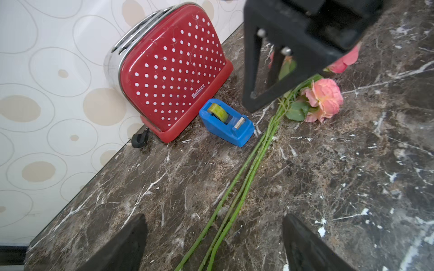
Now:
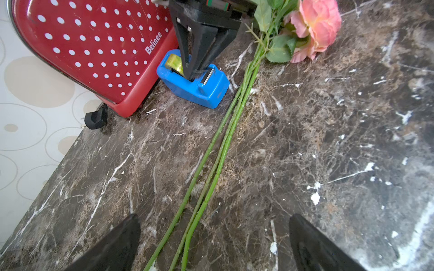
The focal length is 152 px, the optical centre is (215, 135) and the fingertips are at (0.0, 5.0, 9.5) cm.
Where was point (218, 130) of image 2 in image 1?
[244, 164]
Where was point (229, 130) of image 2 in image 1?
[253, 166]
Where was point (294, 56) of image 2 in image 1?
[307, 118]
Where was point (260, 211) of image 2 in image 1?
[275, 237]
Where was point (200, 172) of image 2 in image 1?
[227, 197]
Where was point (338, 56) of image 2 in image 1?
[341, 122]
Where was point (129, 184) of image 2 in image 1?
[162, 199]
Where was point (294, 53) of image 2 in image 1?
[307, 115]
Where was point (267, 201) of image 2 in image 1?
[282, 229]
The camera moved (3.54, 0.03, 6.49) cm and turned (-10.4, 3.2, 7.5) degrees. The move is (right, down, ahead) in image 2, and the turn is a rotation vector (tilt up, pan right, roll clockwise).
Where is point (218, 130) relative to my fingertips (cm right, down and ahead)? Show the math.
In image 1: (244, 164)
Lens distortion: small
Corrected for the turn = (244, 164) rotated by (10.4, -3.2, -7.5) degrees = (237, 133)
Disparity in x = 237 - 218 = 19 px
Pixels from centre = 237 - 215 = 22 px
Depth = (focal length × move right - pixels from centre × move ahead) / disparity = (152 × 3.54 - 22 × 6.49) / 19 = (538.08 - 142.78) / 19 = 395.3 / 19 = 20.8 cm
Right of the camera = (x - centre x) × depth / focal length = (218 - 215) × 20.8 / 152 = 0.4 cm
Down from the camera = (y - centre y) × depth / focal length = (130 - 135) × 20.8 / 152 = -0.7 cm
Offset = (right, down, depth) - fingertips = (0.4, -0.7, 20.8) - (0.0, 5.0, 9.5) = (0.4, -5.7, 11.3) cm
Between the fingers? no
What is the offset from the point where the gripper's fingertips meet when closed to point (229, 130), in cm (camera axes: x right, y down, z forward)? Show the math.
In image 1: (253, 166)
Lens distortion: small
Corrected for the turn = (253, 166) rotated by (10.4, -3.2, -7.5) degrees = (245, 133)
Disparity in x = 245 - 229 = 16 px
Pixels from centre = 245 - 215 = 30 px
Depth = (focal length × move right - pixels from centre × move ahead) / disparity = (152 × 3.54 - 30 × 6.49) / 16 = (538.08 - 194.7) / 16 = 343.38 / 16 = 21.5 cm
Right of the camera = (x - centre x) × depth / focal length = (229 - 215) × 21.5 / 152 = 2.0 cm
Down from the camera = (y - centre y) × depth / focal length = (130 - 135) × 21.5 / 152 = -0.7 cm
Offset = (right, down, depth) - fingertips = (2.0, -0.7, 21.5) - (0.0, 5.0, 9.5) = (2.0, -5.7, 12.0) cm
Between the fingers? no
